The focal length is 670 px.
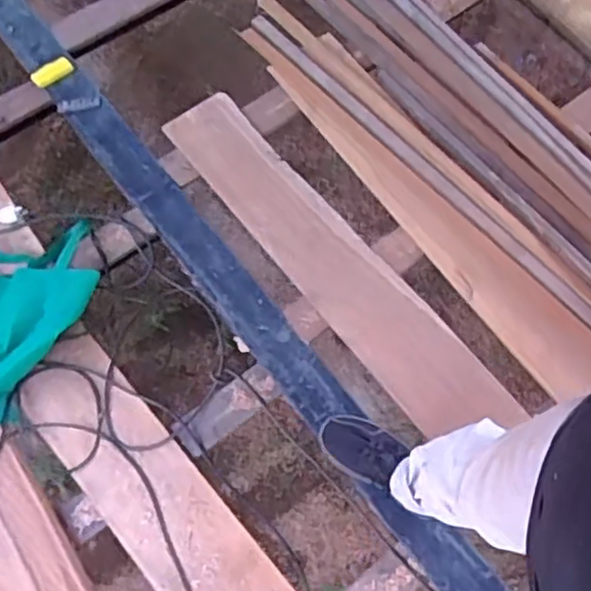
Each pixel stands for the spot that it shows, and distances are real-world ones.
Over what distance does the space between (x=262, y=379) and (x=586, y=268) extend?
2.585ft

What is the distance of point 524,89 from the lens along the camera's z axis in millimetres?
1666

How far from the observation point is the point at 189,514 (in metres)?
1.471

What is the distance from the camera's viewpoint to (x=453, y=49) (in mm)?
1725

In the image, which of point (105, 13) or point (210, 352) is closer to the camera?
point (105, 13)

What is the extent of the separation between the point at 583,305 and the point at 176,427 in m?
0.937

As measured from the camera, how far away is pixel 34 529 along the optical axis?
4.957 feet

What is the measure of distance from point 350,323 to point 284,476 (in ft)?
3.425

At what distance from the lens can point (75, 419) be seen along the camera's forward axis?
1.609 meters

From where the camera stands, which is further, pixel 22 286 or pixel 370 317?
pixel 22 286

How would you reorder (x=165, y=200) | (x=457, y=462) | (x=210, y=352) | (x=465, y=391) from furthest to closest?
(x=210, y=352), (x=165, y=200), (x=465, y=391), (x=457, y=462)

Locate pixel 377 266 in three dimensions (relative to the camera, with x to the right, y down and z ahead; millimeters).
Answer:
(196, -67, 1509)

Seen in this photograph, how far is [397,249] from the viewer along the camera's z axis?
1511 mm

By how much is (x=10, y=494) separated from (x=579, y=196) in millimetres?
1395

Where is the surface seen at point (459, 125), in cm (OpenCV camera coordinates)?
(41.9, -43.1, 162.5)

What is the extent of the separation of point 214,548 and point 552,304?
2.876ft

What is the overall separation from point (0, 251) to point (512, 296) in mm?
1227

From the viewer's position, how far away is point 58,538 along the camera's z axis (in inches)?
59.09

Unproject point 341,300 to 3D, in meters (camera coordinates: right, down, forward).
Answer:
(0.114, 0.010, 1.501)

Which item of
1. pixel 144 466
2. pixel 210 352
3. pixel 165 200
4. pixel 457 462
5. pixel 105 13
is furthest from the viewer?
pixel 210 352

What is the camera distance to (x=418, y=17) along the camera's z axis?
1796 mm

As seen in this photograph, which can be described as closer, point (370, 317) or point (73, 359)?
point (370, 317)

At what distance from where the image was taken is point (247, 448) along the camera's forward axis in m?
2.387
